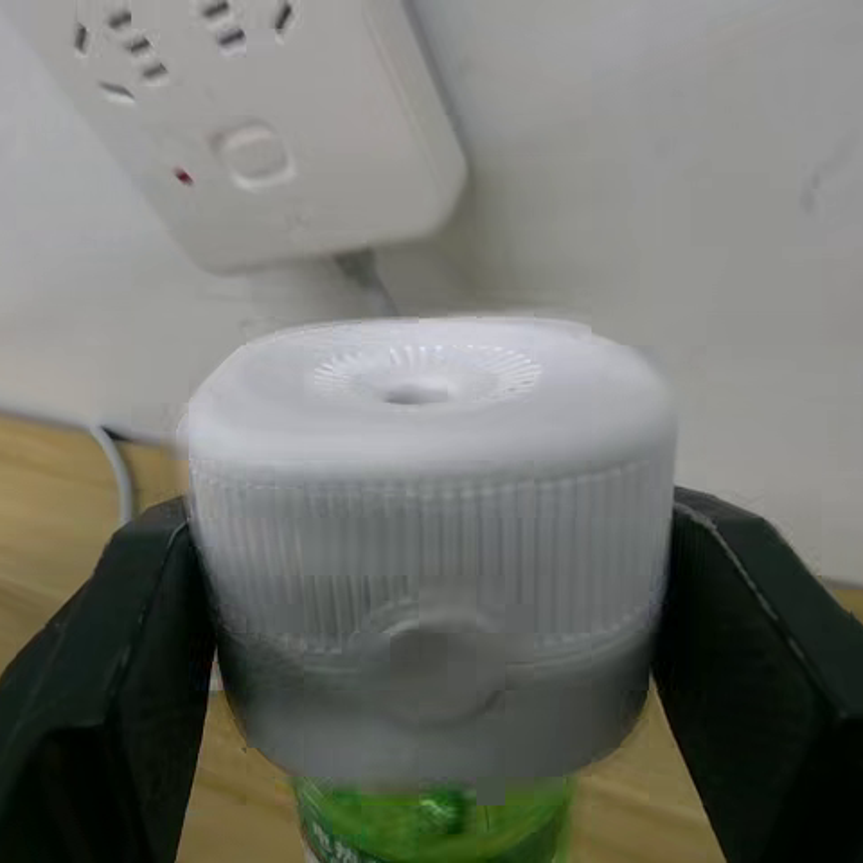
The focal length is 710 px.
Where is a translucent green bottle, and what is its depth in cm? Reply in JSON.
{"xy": [439, 826], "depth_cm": 8.0}
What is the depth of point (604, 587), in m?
0.071
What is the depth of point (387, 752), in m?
0.074
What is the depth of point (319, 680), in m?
0.073
